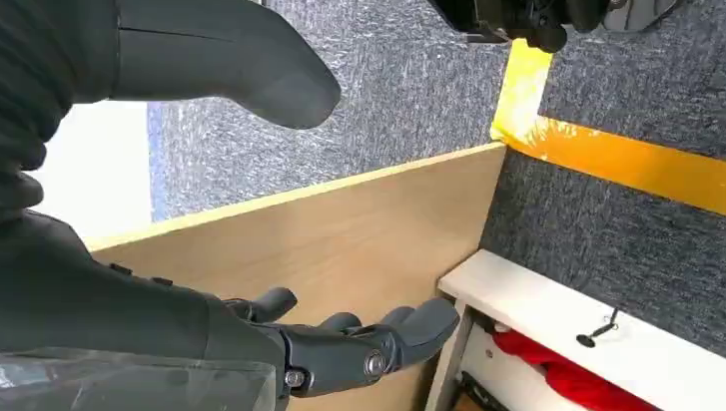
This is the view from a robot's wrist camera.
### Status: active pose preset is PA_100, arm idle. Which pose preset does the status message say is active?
The active pose preset is PA_100.

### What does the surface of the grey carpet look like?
It has a mottled, streaky texture of lighter and darker grey.

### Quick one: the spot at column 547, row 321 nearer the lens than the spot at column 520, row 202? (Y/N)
Y

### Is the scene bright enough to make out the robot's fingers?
Yes, the lighting is bright enough to see the fingers clearly.

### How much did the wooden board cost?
Can't tell from the photo

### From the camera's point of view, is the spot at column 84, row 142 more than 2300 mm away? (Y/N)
N

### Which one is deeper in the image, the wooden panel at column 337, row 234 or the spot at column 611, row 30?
The spot at column 611, row 30 is the more distant one.

